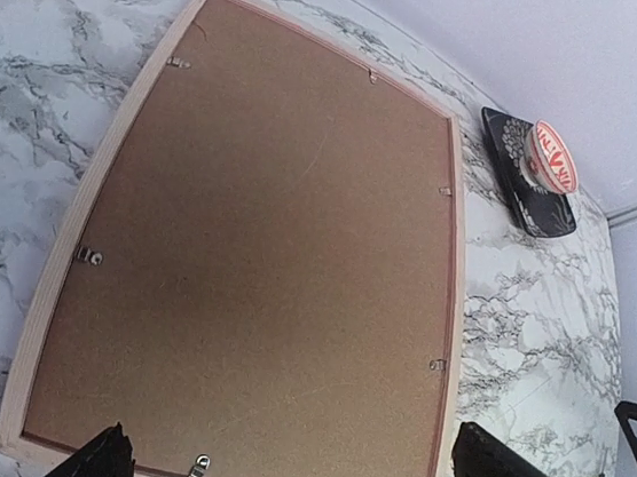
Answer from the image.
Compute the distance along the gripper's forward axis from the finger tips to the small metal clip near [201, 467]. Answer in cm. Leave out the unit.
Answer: 7.3
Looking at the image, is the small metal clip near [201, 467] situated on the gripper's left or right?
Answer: left
